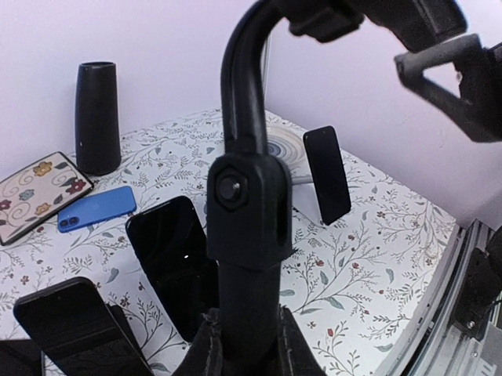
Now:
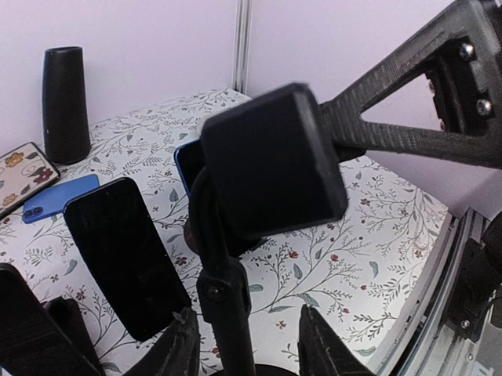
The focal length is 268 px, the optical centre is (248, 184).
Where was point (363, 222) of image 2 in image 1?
[380, 233]
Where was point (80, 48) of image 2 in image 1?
[114, 65]
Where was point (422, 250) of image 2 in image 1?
[432, 258]
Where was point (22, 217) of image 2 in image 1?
[57, 226]
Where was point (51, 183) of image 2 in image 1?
[84, 194]
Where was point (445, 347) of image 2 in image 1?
[452, 345]
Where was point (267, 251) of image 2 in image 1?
[296, 259]
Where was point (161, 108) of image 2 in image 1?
[185, 121]
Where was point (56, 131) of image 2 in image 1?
[90, 144]
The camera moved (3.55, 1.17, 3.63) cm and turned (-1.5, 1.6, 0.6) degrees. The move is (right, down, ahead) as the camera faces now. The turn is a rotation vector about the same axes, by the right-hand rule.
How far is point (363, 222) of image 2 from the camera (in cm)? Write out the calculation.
In image 1: (380, 233)
Lens distortion: too large to triangulate
Depth by eye ≈ 39.2 cm
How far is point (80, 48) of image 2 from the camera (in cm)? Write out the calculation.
In image 1: (114, 65)
Lens distortion: too large to triangulate
Depth by eye ≈ 36.5 cm
